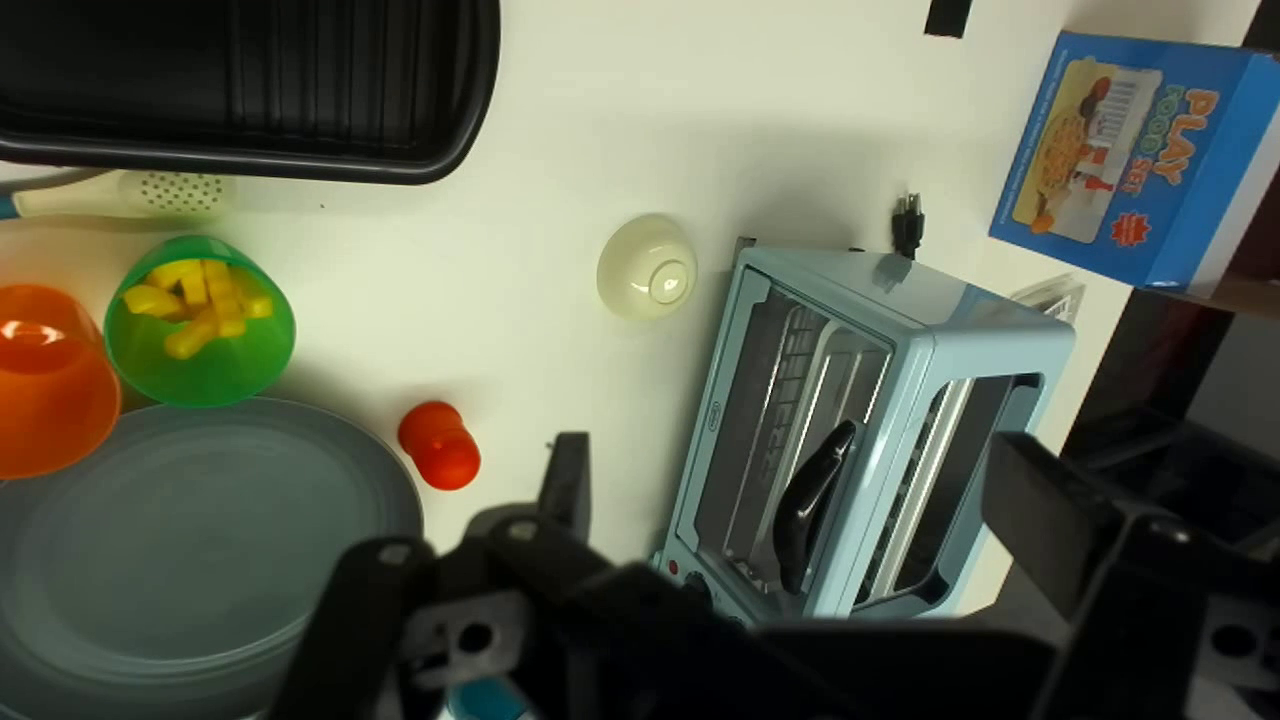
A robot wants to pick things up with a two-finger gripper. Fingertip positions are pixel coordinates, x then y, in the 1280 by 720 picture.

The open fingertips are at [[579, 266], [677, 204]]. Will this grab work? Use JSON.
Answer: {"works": false, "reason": "slips"}

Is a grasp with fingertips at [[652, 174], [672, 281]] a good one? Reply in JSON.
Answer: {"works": false, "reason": "finger_hits_object"}

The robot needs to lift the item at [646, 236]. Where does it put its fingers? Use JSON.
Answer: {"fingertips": [[601, 304], [689, 235]]}

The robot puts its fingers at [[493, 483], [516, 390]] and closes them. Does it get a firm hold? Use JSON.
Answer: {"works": false, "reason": "misses"}

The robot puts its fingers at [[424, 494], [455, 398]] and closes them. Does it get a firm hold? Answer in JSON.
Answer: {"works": true}

